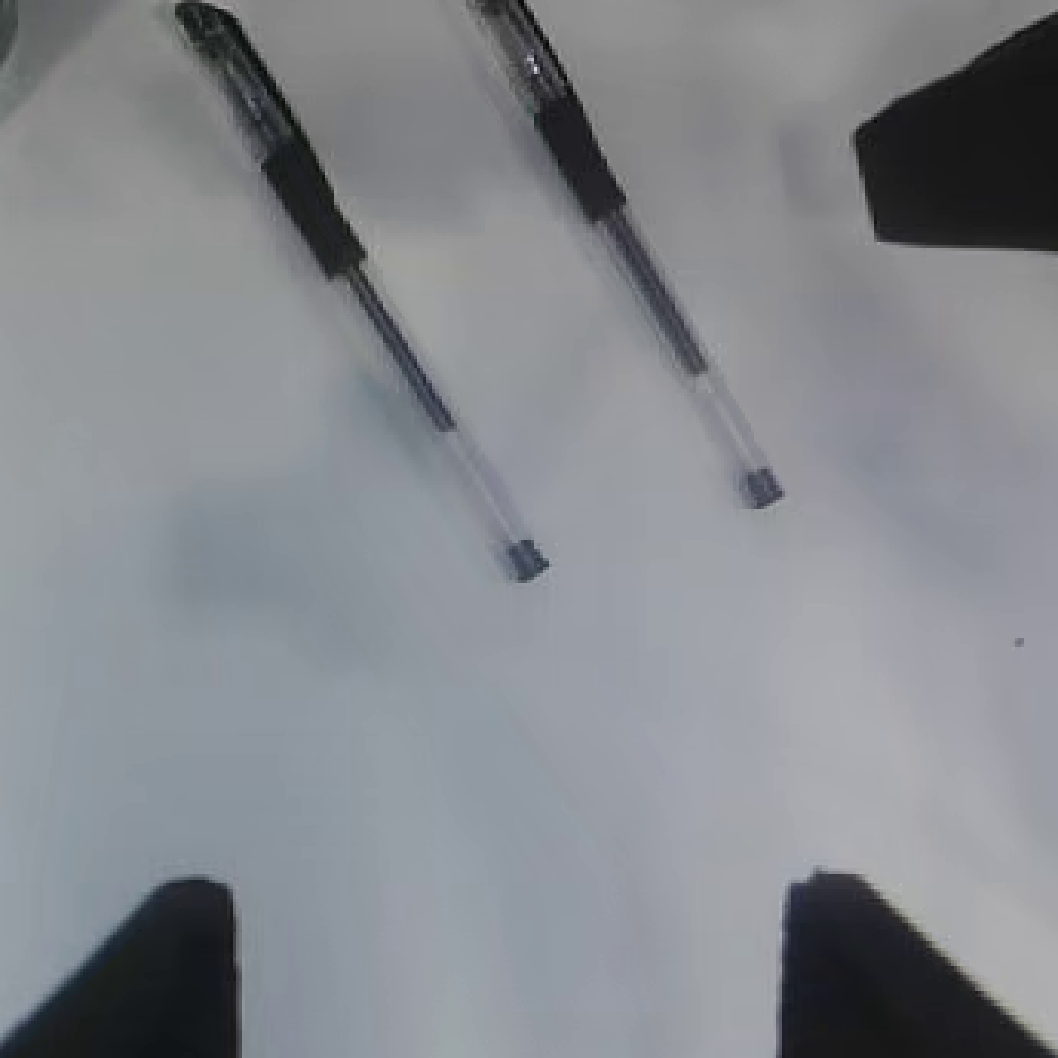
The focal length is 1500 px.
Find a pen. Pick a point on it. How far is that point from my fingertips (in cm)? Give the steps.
Where the fingertips would meet: pixel (514, 986), depth: about 12.0 cm
Pen: pixel (271, 124), depth: about 34.4 cm
Ahead = object depth - fingertip depth = 34.4 - 12.0 = 22.4 cm
Right of the fingertips: about -5.1 cm
Down from the fingertips: about -13.7 cm
Distance = sqrt(ahead^2 + right^2 + down^2) = sqrt(22.4^2 + (-5.1)^2 + (-13.7)^2) = 26.7 cm
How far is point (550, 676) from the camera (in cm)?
35.1
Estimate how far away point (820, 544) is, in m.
0.384
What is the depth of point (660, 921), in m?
0.351
